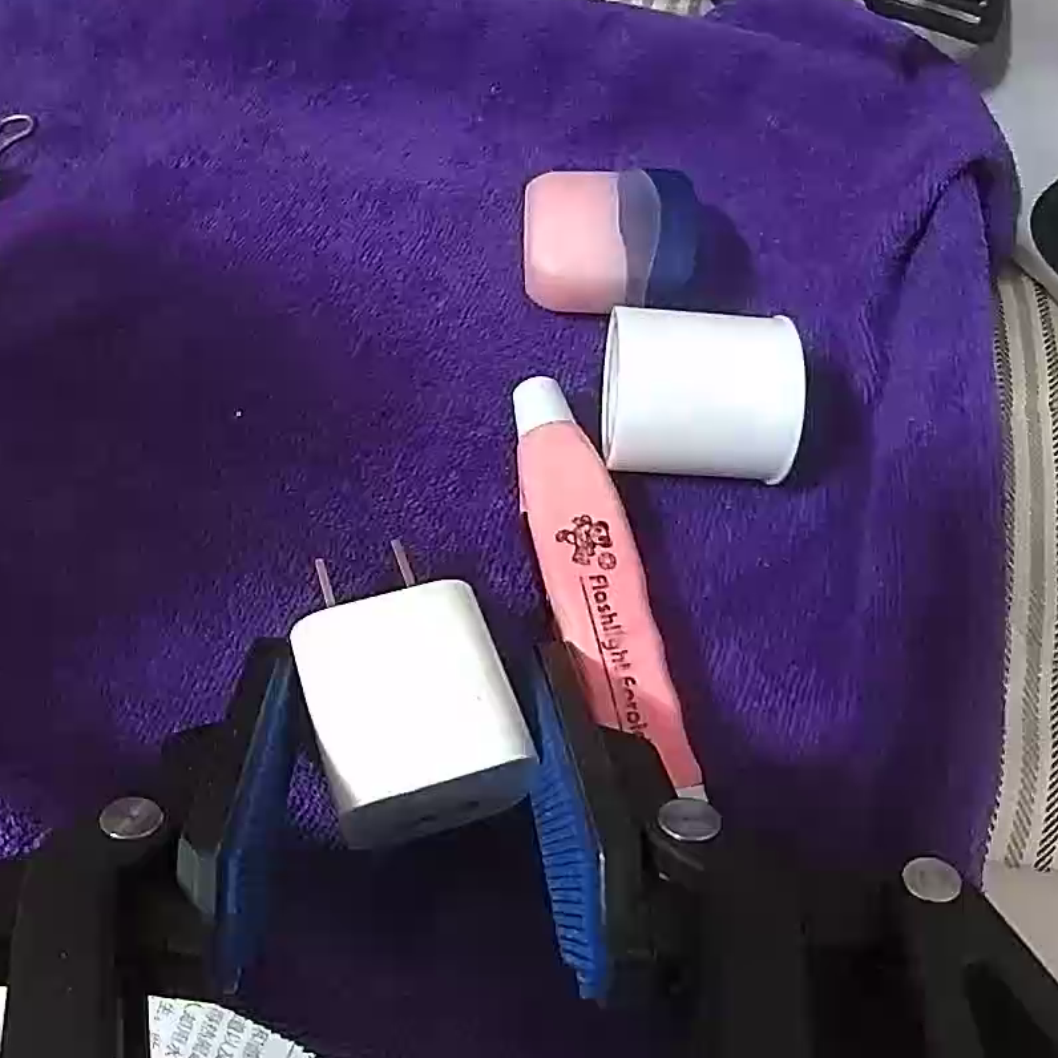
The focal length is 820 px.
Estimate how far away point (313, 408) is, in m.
0.157
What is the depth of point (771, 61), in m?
0.159
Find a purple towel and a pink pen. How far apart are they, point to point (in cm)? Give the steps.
Purple towel: pixel (196, 378), depth ≈ 16.4 cm
Pink pen: pixel (601, 590), depth ≈ 12.1 cm
Gap across the image ≈ 8.2 cm
Depth gap = 16.4 - 12.1 = 4.3 cm
Distance = sqrt(gap across the image^2 + depth gap^2) = sqrt(8.2^2 + 4.3^2) = 9.3 cm
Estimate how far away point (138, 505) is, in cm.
15.0
